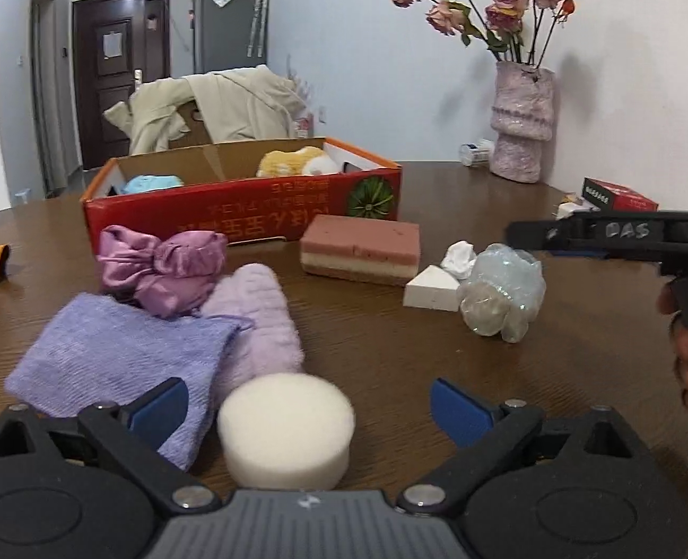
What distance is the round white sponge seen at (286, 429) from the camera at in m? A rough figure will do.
It's about 0.16 m away.

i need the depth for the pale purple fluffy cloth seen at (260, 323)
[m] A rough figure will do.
Somewhere near 0.21 m.

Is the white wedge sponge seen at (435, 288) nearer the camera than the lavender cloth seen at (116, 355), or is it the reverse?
The closer one is the lavender cloth.

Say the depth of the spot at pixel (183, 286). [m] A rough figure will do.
Roughly 0.22 m.

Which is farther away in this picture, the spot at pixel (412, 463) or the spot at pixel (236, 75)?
That's the spot at pixel (236, 75).

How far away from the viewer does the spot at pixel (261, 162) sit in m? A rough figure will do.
0.54 m.

